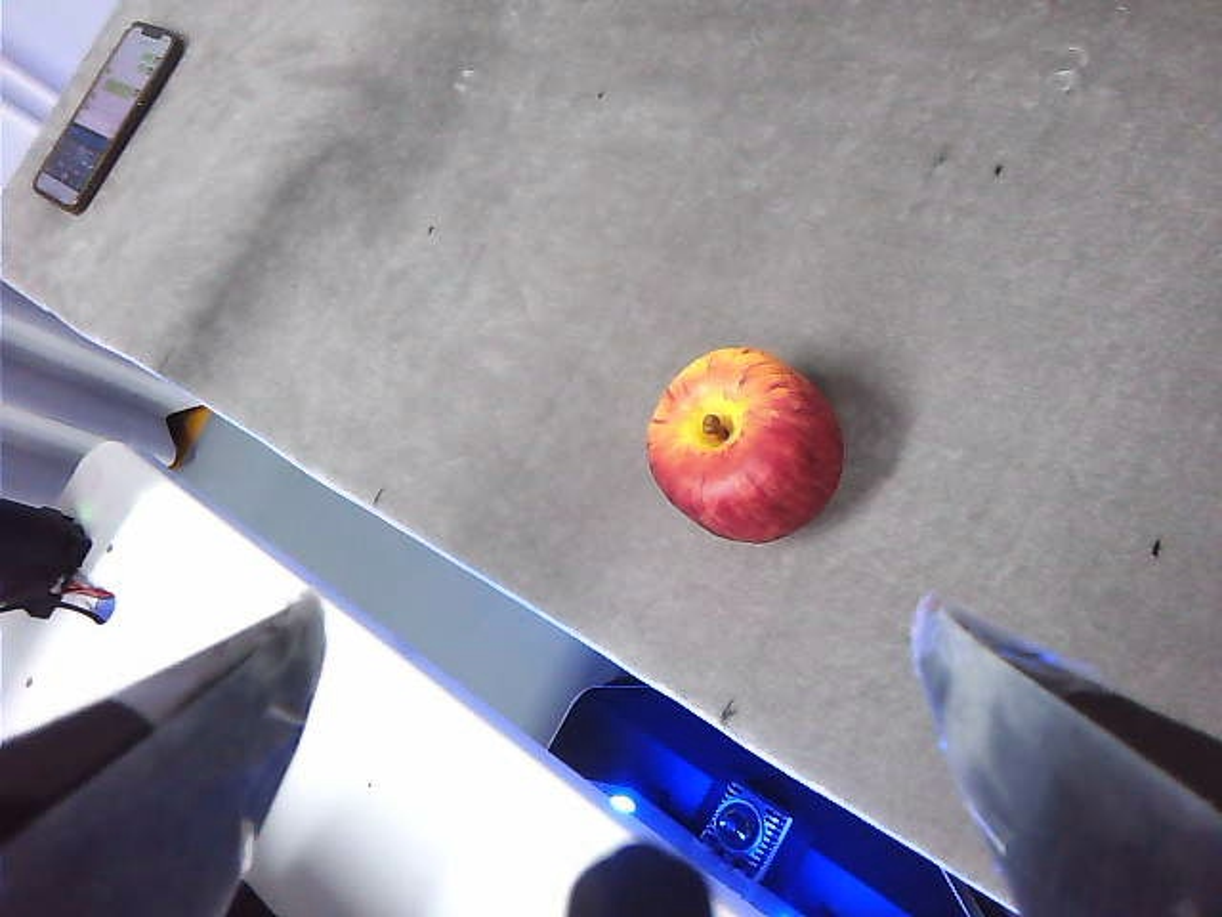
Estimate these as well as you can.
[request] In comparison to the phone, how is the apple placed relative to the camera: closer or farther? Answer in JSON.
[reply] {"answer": "closer"}
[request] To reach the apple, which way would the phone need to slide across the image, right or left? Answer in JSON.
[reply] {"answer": "right"}
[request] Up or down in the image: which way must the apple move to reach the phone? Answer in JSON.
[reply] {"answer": "up"}
